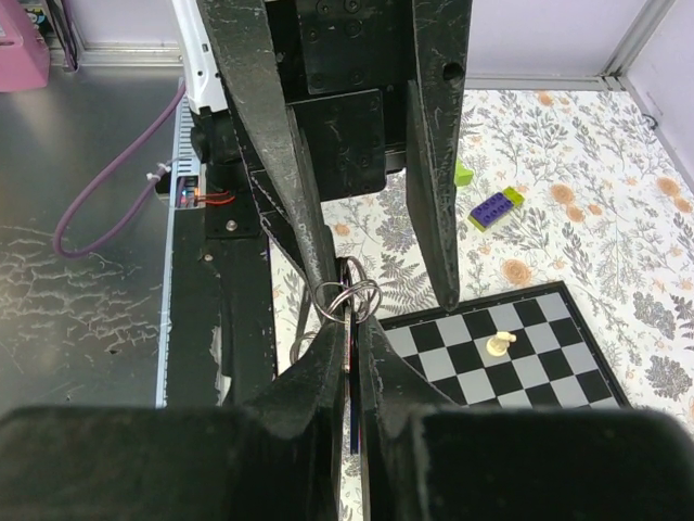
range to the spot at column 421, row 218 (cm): 17.4
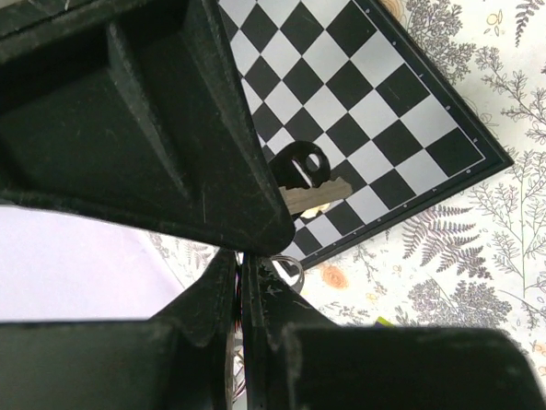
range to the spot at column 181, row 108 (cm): 10.1
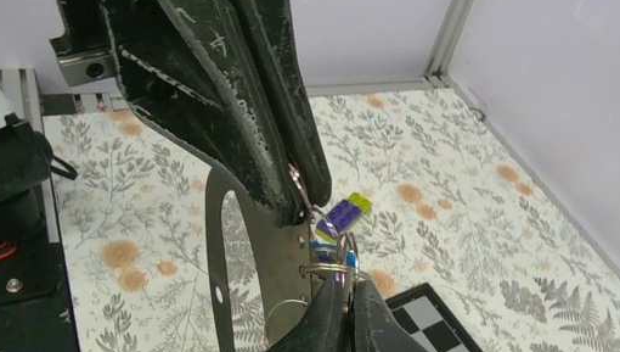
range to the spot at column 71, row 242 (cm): 60.4
